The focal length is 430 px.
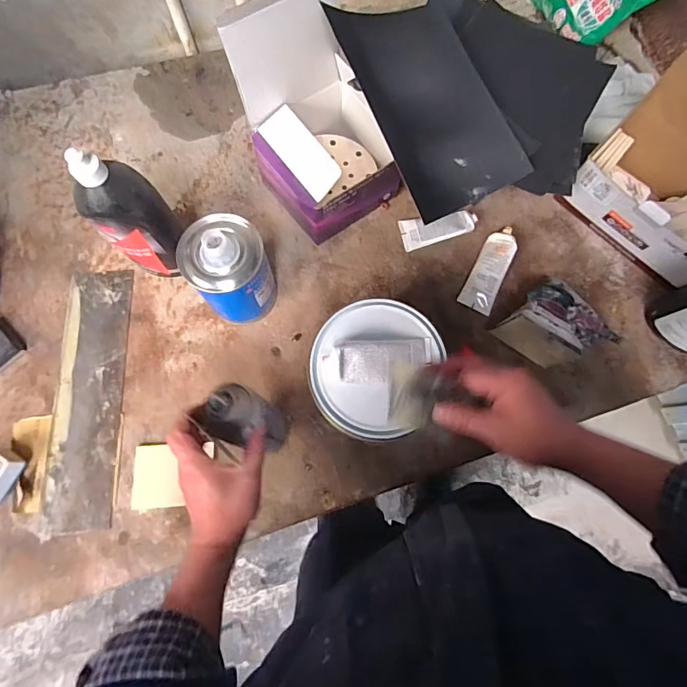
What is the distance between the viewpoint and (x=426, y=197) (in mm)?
491

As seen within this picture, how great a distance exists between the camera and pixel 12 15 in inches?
24.18

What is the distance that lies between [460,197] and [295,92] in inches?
10.36

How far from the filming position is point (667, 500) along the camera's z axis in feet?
1.038

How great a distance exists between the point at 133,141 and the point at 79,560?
23.64 inches

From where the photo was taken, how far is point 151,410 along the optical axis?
61.2 centimetres

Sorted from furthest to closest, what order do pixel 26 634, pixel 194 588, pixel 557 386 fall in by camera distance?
pixel 26 634, pixel 557 386, pixel 194 588

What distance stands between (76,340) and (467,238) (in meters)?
0.593

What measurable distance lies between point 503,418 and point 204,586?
0.295 meters

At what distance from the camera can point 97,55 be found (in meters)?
0.705

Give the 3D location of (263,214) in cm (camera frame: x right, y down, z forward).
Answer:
(-12.5, -20.8, 66.6)

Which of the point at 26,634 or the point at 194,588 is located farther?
the point at 26,634

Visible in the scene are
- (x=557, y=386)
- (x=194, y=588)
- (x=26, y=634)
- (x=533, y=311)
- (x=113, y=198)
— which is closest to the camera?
(x=194, y=588)

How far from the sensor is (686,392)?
43.62 inches

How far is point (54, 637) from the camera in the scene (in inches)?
46.98

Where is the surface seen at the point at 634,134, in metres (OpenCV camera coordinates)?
(0.441, -0.319, 0.610)

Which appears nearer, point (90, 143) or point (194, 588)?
point (194, 588)

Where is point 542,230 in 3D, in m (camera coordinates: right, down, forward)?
(0.313, -0.181, 0.654)

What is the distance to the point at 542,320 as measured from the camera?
0.557m

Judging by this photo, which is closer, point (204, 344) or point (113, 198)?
point (113, 198)

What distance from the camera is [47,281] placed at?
2.111 ft

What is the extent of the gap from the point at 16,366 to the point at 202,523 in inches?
15.82

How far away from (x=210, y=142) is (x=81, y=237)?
0.246m
